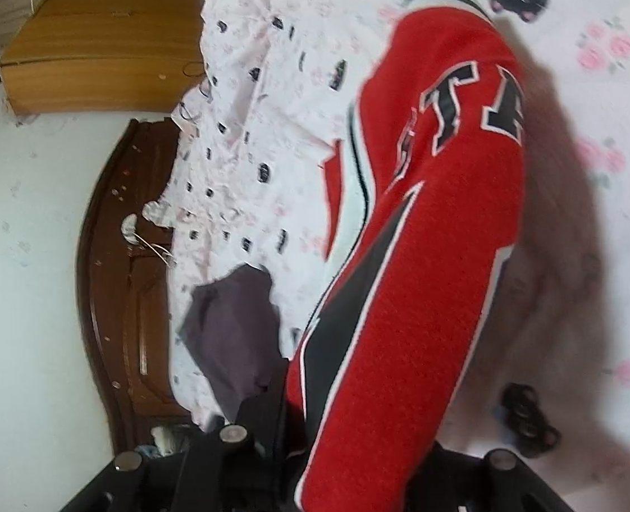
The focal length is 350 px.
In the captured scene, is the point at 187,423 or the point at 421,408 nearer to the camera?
the point at 421,408

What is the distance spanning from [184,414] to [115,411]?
318 mm

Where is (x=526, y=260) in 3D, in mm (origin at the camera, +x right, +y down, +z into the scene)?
(80, 1, 113)

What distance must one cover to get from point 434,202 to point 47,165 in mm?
1887

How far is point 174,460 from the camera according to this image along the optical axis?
0.07 meters

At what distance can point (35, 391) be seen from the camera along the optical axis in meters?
1.06

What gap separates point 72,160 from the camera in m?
1.36

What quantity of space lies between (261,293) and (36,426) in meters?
1.46

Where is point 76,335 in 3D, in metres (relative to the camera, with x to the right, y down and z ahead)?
(-1.019, 0.323, 1.194)

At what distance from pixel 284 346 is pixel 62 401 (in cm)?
136.8

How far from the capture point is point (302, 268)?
1.150ft

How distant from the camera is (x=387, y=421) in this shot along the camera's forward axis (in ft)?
0.20

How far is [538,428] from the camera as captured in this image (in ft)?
0.31

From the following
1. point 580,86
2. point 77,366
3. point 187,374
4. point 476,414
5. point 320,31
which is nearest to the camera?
point 580,86

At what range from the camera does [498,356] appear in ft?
0.40

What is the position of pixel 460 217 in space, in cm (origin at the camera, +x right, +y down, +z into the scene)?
(3.1, -0.8, 6.9)

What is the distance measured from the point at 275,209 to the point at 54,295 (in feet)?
4.41

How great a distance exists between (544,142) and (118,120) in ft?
6.25

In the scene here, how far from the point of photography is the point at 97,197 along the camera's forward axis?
1.36 meters

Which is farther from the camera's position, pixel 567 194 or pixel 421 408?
pixel 567 194

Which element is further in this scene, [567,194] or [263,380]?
[263,380]

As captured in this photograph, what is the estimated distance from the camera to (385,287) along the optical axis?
0.229 ft

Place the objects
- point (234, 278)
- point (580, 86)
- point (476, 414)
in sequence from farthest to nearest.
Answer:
point (234, 278) → point (476, 414) → point (580, 86)
